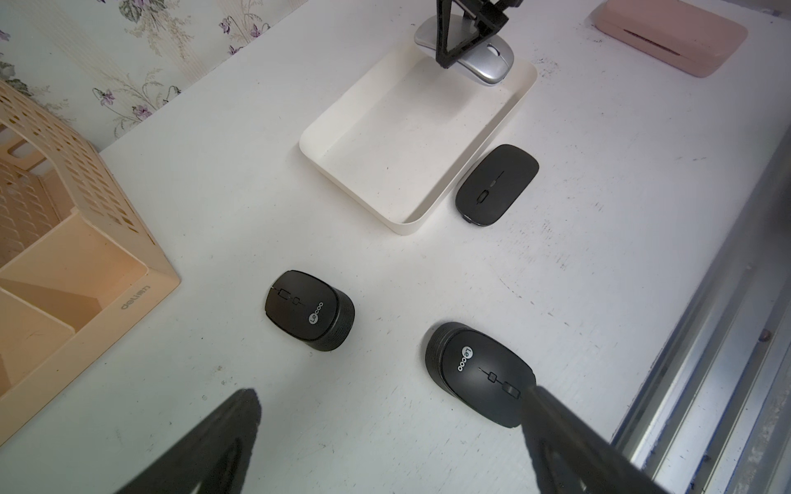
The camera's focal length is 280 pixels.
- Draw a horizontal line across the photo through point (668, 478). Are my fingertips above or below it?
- Above.
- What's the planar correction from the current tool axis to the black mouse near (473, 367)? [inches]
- Right 2.8 in / down 4.3 in.
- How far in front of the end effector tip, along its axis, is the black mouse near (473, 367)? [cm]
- About 10.5 cm.
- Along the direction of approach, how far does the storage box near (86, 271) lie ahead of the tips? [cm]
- About 19.0 cm.
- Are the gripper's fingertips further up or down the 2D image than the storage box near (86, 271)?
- Down.
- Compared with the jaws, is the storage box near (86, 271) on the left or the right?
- Left.
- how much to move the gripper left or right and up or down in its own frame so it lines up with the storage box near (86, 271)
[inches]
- Left 12.9 in / down 2.8 in.
